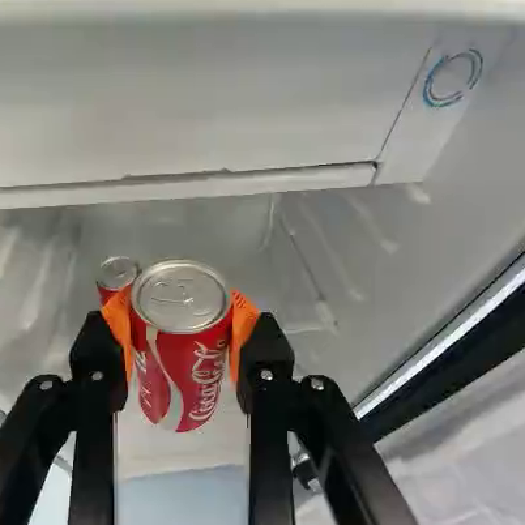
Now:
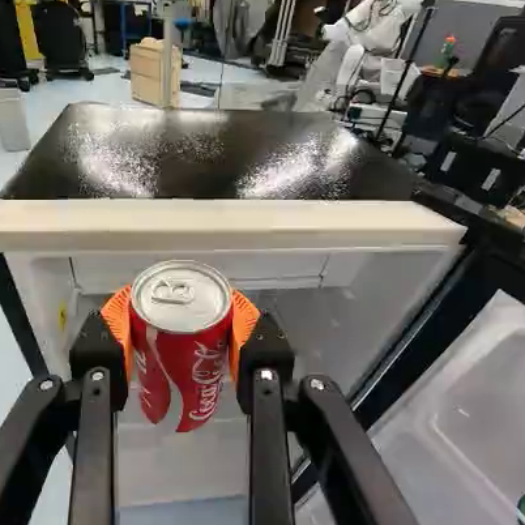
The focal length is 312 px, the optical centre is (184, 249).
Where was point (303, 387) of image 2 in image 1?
on the gripper
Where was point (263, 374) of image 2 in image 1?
on the gripper
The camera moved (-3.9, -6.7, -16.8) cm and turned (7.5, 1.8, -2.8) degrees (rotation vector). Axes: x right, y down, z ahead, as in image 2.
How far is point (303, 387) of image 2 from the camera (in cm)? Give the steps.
In image 1: it moves with the camera, so can't triangulate
Depth by eye ≈ 12.4 cm
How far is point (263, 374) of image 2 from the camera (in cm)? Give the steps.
In image 1: it moves with the camera, so can't triangulate
Depth by eye ≈ 12.8 cm
